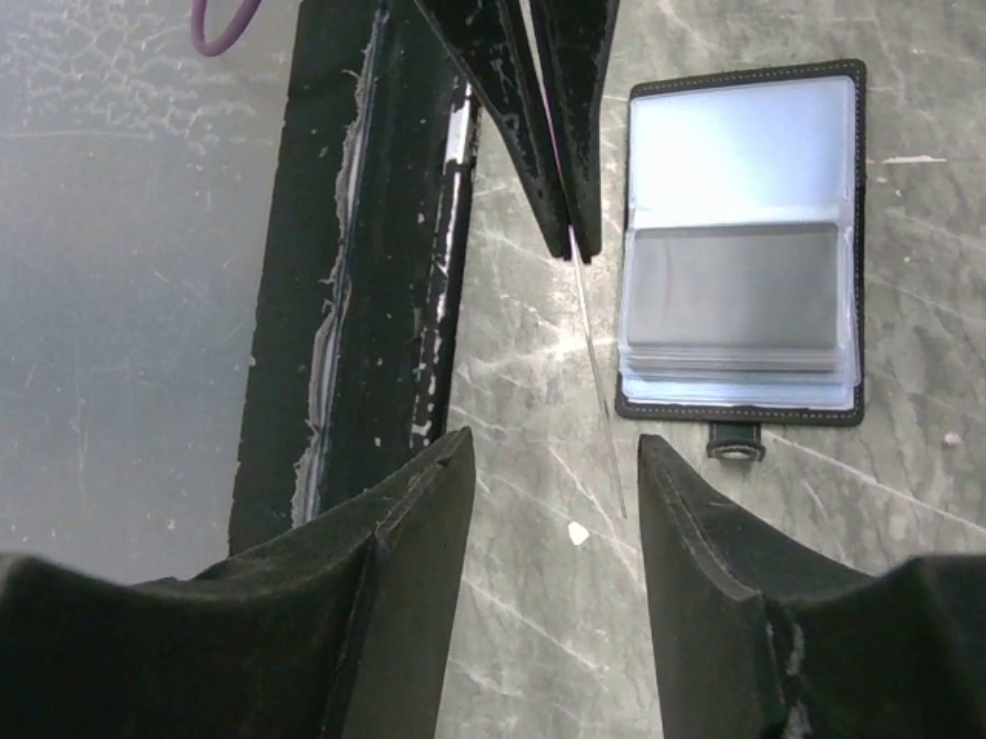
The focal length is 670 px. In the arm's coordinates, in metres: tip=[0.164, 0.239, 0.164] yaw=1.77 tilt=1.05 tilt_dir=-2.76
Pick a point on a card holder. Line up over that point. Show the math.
Card holder: at (744, 199)
Where the gripper would land: (674, 460)
Offset right in the picture ≈ 0.036 m
Offset up in the picture ≈ 0.110 m
Picture right, in the arm's axes = (cos(yaw), sin(yaw)) = (cos(1.77), sin(1.77)) = (-0.198, 0.980)
Picture up, in the arm's axes = (-sin(yaw), cos(yaw)) = (-0.980, -0.198)
Move = offset right · picture right + offset up · picture up = 0.036 · (-0.198, 0.980) + 0.110 · (-0.980, -0.198) = (-0.115, 0.013) m
Goal = tip + move = (0.164, 0.239) + (-0.115, 0.013) = (0.049, 0.252) m
Length of the move = √((-0.115)² + 0.013²) = 0.116 m
Lined up to begin with (within 0.02 m)? 0.116 ≥ 0.02, so no
